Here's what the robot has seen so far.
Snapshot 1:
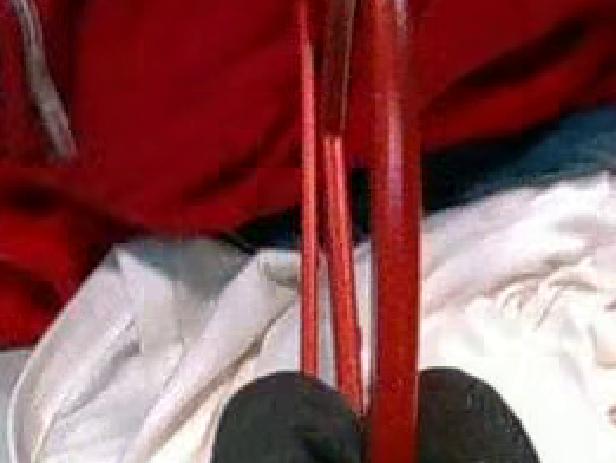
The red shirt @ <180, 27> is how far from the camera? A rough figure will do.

27 centimetres

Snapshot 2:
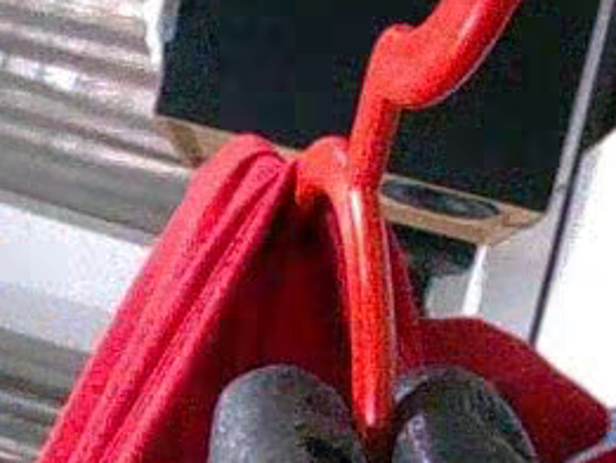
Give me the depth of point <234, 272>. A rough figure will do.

13 centimetres

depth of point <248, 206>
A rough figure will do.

13 centimetres

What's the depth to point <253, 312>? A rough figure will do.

13 centimetres

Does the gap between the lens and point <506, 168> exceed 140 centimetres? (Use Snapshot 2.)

No

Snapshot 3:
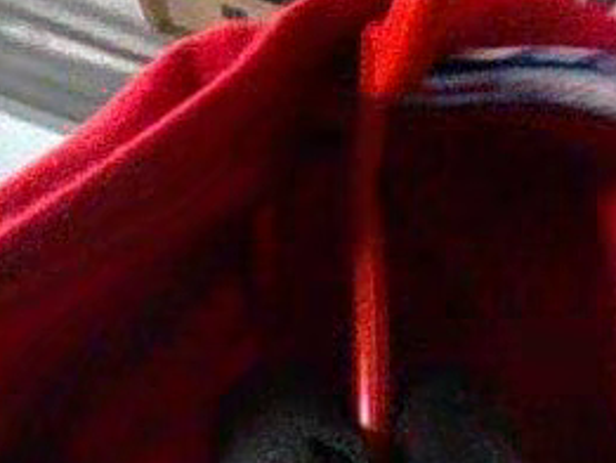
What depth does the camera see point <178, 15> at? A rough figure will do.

90 centimetres

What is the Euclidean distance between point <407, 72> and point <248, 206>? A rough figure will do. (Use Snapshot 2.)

5 centimetres

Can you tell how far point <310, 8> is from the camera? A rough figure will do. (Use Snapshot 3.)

9 centimetres

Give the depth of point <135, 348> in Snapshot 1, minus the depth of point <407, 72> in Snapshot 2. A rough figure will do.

19 centimetres

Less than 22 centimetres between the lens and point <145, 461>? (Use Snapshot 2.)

Yes

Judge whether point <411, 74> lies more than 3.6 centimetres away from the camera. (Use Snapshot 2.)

Yes

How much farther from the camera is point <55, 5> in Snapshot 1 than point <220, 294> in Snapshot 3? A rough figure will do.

16 centimetres

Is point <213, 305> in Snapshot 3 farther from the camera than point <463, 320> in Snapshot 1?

No

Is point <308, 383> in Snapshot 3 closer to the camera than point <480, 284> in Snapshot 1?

Yes

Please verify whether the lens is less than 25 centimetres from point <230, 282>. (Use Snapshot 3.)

Yes

